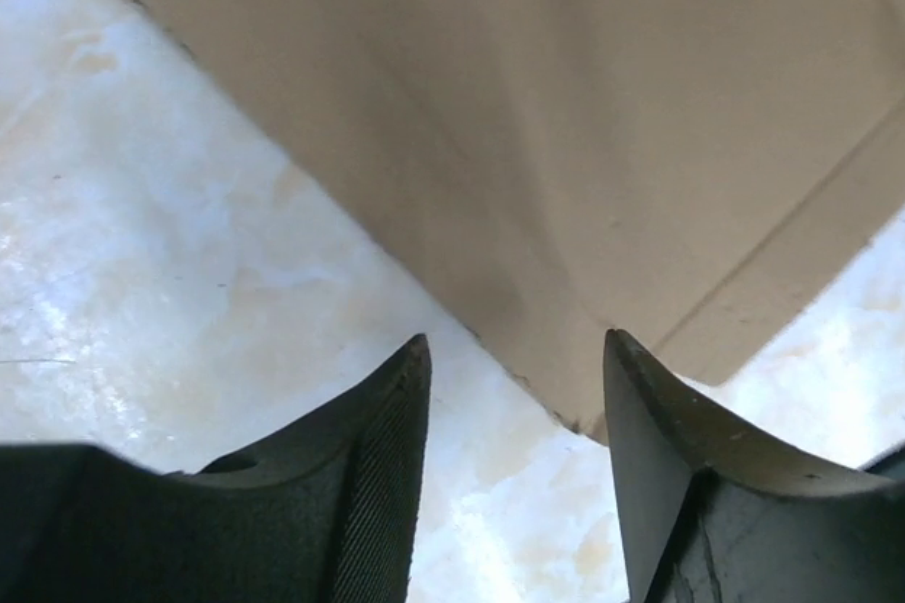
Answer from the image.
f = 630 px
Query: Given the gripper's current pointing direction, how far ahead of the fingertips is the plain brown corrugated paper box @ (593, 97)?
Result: 6.1 centimetres
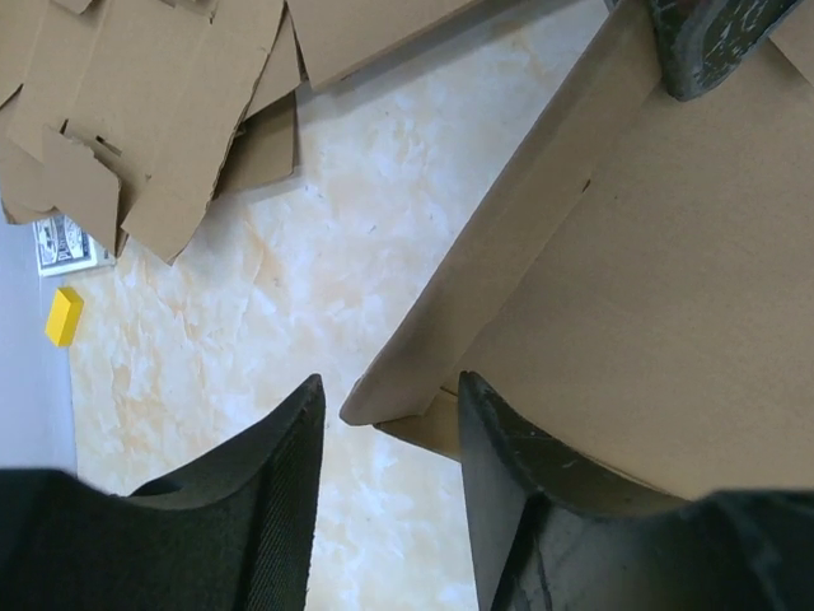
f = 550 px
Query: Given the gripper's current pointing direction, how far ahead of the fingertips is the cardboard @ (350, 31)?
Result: 21.1 centimetres
